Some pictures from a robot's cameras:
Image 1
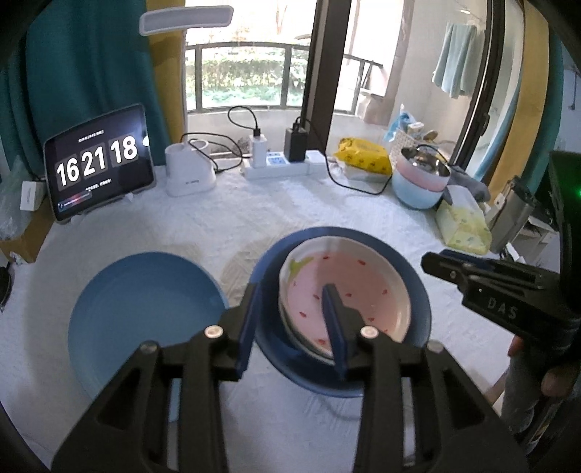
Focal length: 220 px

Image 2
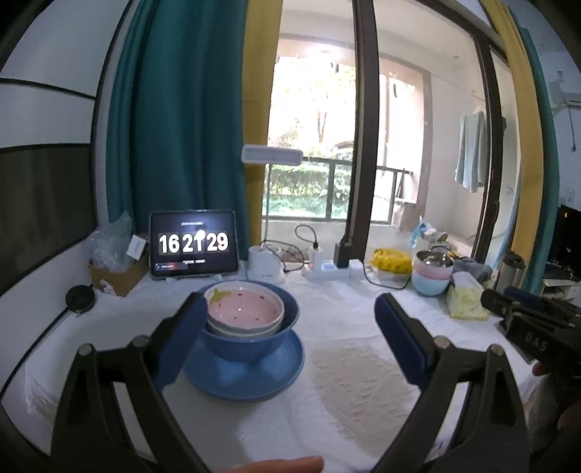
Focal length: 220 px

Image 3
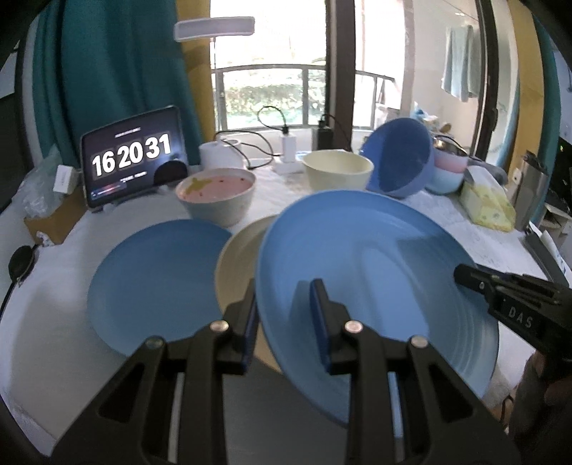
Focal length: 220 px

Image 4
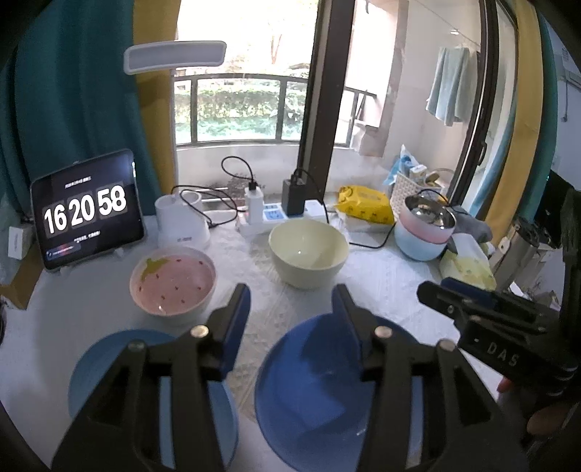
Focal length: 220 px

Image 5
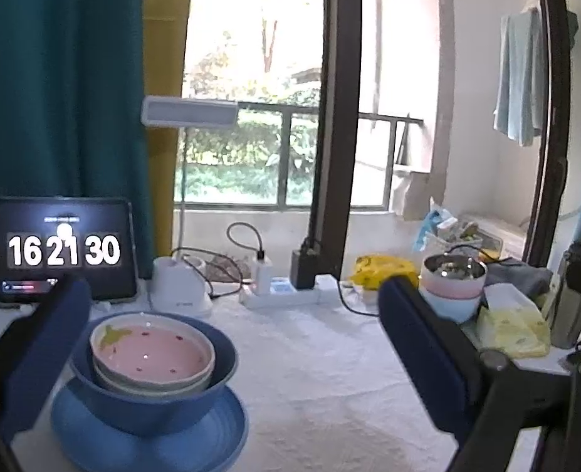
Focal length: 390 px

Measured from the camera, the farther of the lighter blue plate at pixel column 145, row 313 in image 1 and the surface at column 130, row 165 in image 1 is the surface at column 130, row 165 in image 1.
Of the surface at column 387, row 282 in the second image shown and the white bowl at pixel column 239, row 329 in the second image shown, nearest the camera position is the white bowl at pixel column 239, row 329 in the second image shown.
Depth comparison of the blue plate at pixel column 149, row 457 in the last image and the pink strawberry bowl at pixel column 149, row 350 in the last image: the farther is the pink strawberry bowl.
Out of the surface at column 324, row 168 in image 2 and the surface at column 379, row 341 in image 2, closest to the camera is the surface at column 379, row 341 in image 2.
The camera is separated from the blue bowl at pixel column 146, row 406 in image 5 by 27.6 centimeters.
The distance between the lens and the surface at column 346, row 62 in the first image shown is 164.5 centimeters.
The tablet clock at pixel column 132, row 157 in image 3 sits 35.8 centimeters from the camera.
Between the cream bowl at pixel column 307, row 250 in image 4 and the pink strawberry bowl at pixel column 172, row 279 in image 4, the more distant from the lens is the cream bowl.
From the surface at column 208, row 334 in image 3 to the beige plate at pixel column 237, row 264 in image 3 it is 11.1 centimeters.
